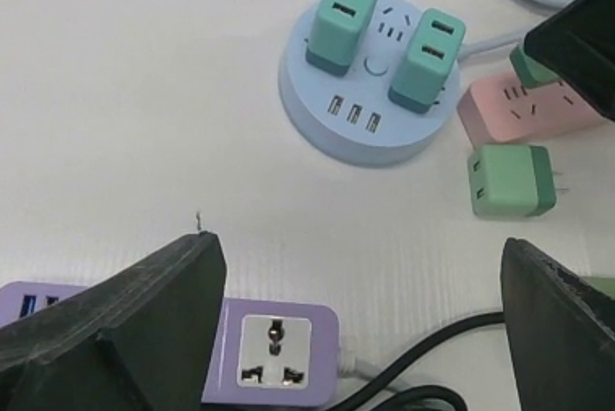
[request] Across the image, toward the pink power strip at <500, 112>, which way does the purple power strip at <249, 374> need to go? Left or right?
[reply] right
[request] Relative to the photo, should the teal plug at <349, 0> be pushed down or up so it arrives at the round blue socket hub at <346, 114>?
[reply] down
[request] Please indicate whether the robot's gripper is to the left or right of the teal plug at <349, 0> in the image.
[reply] right
[request] Which way, left or right, should the pink power strip at <500, 112> be dragged across the image to reach the round blue socket hub at <346, 114>?
[reply] left
[request] Considering only the vertical axis of the image, is the teal plug at <349, 0> down or up from the pink power strip at <500, 112>?
[reply] up
